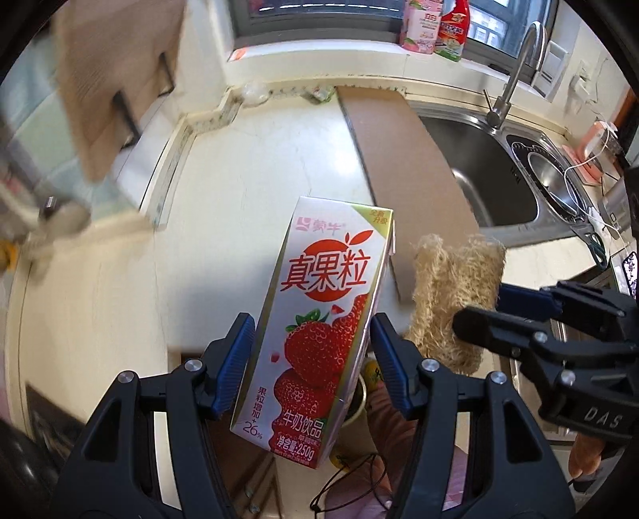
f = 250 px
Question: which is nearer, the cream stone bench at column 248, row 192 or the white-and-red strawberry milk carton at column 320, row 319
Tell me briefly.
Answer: Pretty sure it's the white-and-red strawberry milk carton.

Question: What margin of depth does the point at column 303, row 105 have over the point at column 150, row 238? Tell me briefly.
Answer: About 145mm further away.

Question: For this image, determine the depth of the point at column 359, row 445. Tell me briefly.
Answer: The depth is 734mm.

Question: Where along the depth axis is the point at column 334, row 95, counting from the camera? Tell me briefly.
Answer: Depth: 497mm.

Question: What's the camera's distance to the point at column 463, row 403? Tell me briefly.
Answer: 58mm from the camera.

